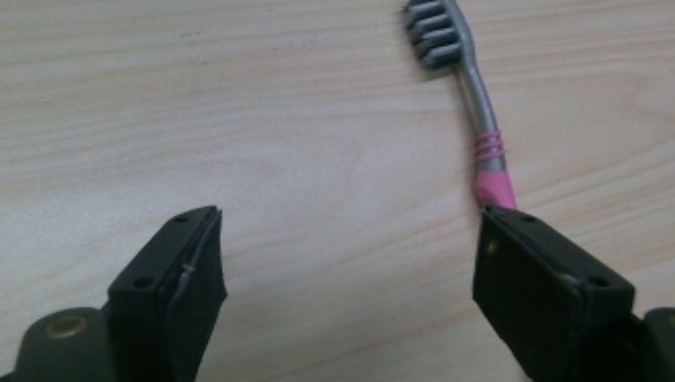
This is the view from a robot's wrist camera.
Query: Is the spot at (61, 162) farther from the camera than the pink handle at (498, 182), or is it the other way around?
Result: the pink handle at (498, 182)
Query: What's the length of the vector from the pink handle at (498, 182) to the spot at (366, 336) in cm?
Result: 6.5 cm
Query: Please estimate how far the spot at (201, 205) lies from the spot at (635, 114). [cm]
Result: 17.0 cm
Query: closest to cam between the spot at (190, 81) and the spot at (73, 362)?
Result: the spot at (73, 362)
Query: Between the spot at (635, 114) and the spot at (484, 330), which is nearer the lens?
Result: the spot at (484, 330)
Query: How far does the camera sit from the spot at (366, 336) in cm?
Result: 13.6 cm
